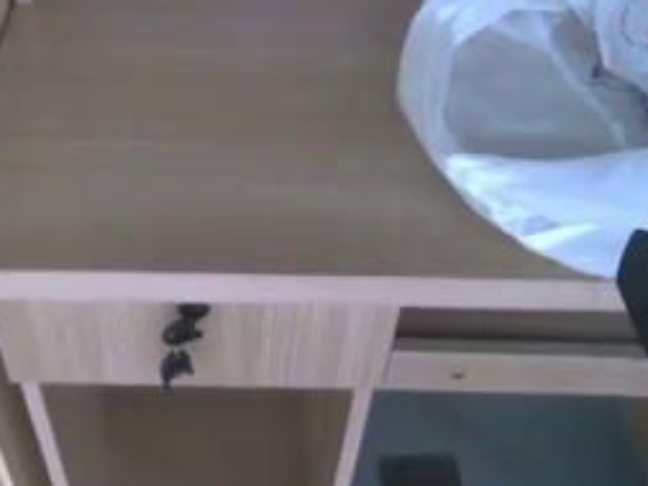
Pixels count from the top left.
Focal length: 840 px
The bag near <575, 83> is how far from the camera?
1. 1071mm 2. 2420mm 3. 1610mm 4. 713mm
4
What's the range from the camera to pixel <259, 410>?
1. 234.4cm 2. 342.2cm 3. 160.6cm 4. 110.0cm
4
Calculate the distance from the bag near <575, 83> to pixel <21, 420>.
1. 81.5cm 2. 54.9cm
2
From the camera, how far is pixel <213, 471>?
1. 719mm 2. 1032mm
2
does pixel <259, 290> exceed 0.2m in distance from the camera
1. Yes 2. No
1
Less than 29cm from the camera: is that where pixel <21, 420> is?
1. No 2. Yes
1
